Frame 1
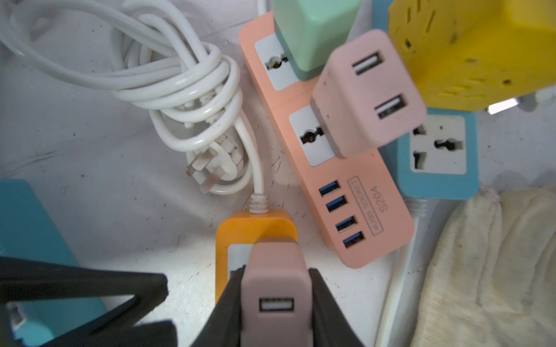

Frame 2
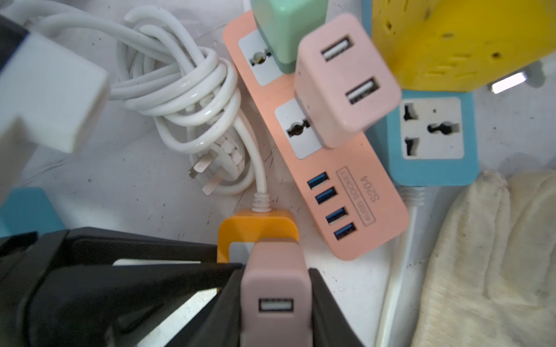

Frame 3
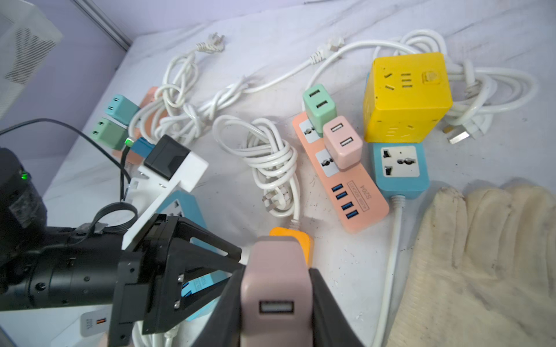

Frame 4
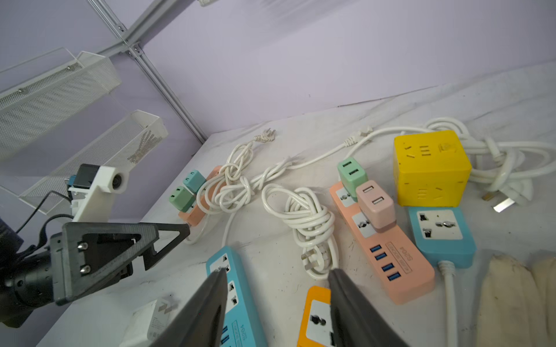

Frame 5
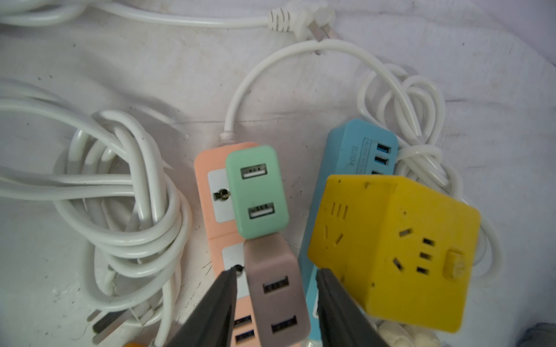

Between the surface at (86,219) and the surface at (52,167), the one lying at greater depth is the surface at (52,167).
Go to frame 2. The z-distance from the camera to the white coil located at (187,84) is 114 millimeters.
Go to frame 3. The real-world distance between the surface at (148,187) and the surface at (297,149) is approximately 194 millimeters.
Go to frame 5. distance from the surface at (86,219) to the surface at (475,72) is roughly 387 millimeters
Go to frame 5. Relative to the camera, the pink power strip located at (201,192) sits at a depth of 132 millimeters.
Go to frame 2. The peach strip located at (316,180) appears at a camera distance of 120 millimeters.
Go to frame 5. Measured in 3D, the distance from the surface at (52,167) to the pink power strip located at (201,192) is 115 millimeters.
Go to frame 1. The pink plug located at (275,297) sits 68 millimeters from the camera.
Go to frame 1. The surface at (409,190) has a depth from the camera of 118 millimeters.
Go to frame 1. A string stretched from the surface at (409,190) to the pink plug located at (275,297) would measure 100 millimeters.
